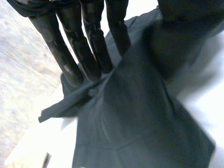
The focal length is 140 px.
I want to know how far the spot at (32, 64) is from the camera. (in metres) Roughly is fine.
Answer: 0.67 metres from the camera.
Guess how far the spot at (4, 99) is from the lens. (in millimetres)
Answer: 608 millimetres or so.
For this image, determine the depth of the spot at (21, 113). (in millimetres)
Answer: Roughly 644 millimetres.
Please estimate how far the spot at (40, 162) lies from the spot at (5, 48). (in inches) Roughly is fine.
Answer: About 22 inches.
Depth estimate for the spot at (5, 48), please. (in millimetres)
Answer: 612 millimetres.
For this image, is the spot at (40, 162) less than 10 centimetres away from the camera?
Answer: No
